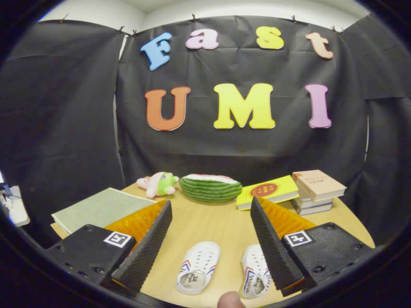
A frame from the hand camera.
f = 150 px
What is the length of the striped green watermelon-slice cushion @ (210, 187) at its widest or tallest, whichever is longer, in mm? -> around 281 mm
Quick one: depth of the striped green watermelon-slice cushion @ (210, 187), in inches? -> around 24.5 in
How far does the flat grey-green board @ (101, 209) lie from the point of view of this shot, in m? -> around 0.344 m
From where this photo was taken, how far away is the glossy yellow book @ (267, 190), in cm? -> around 61.5 cm
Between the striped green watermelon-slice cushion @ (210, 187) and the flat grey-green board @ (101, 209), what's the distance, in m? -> around 0.452 m
